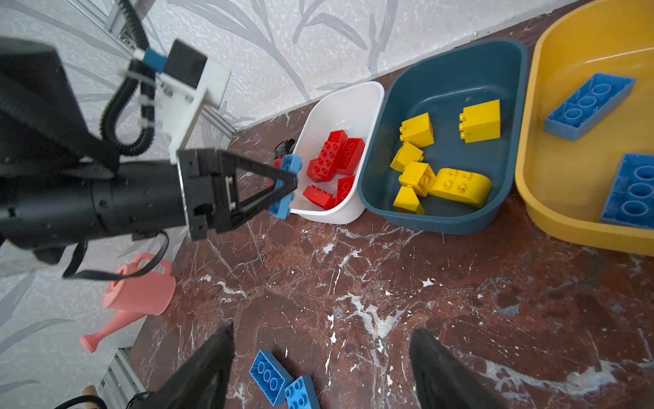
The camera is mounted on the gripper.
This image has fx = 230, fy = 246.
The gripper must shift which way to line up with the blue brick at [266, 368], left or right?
left
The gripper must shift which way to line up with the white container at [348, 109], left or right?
right
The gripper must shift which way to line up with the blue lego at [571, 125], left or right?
right
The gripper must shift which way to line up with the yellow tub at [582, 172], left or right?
right
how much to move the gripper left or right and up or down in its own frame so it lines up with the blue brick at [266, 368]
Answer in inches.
2.8 to the left and 10.0 down
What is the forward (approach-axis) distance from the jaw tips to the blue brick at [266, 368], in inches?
5.3
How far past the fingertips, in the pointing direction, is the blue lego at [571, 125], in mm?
190
